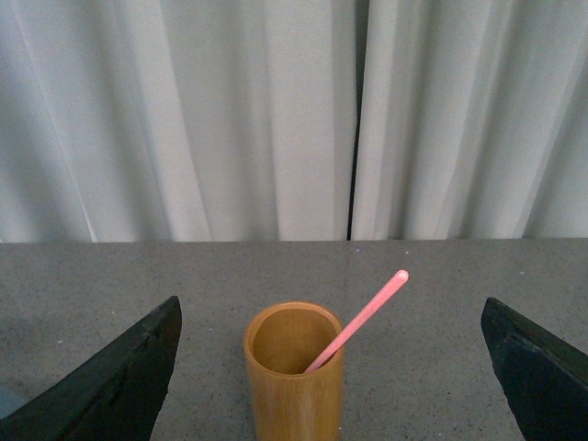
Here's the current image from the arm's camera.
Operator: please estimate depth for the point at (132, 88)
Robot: About 55.5 centimeters.
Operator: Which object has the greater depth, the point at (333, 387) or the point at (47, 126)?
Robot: The point at (47, 126).
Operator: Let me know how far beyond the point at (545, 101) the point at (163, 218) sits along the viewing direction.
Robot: About 15.3 centimeters.
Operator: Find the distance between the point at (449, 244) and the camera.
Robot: About 64.8 centimeters.
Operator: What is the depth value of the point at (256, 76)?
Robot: About 53.6 centimeters.
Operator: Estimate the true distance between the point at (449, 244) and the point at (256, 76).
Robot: About 43.2 centimeters.
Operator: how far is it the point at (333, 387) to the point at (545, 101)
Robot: About 51.9 centimeters.
